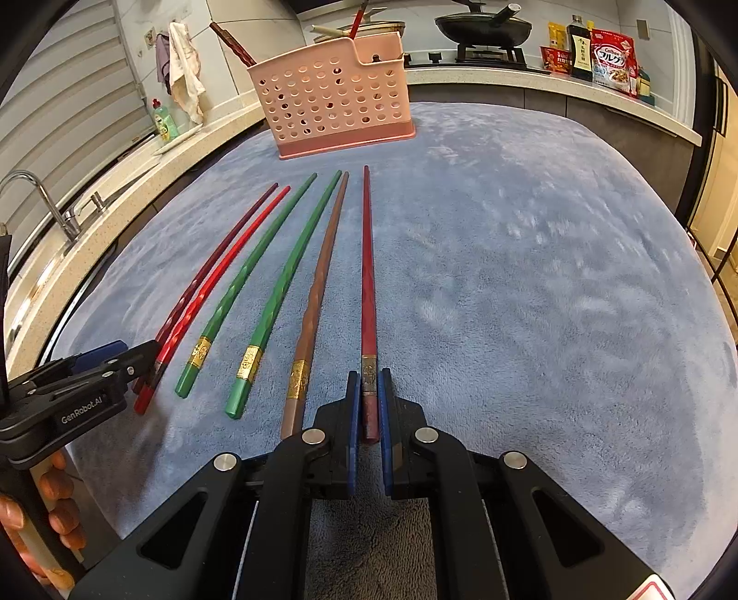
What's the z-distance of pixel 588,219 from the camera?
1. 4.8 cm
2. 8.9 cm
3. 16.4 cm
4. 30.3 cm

3

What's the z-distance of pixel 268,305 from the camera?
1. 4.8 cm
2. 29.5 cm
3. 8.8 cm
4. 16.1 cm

4

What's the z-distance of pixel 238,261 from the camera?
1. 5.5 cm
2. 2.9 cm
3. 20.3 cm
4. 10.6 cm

3

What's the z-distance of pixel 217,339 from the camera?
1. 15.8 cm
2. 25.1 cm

1

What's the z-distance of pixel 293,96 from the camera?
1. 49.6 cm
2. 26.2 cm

2

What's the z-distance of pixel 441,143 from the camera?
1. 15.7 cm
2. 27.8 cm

2

